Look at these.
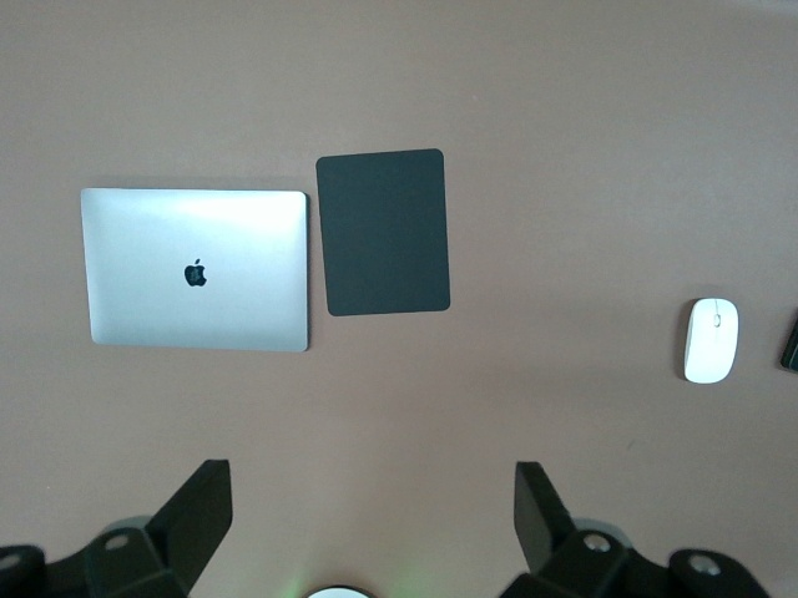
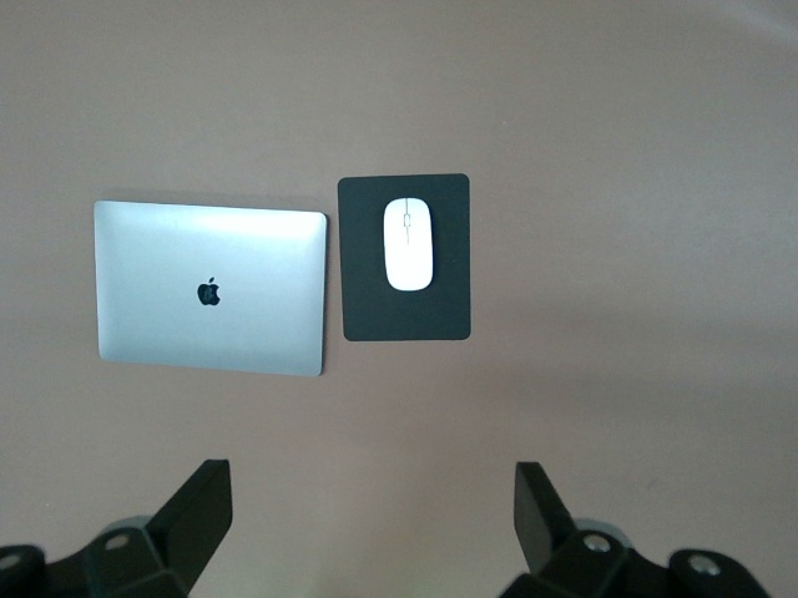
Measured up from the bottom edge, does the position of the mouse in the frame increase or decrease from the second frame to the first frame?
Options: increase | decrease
decrease
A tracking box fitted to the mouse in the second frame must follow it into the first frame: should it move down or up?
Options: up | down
down
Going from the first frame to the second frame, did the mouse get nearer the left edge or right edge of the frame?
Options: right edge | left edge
left edge
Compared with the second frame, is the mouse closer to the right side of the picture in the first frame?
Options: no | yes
yes
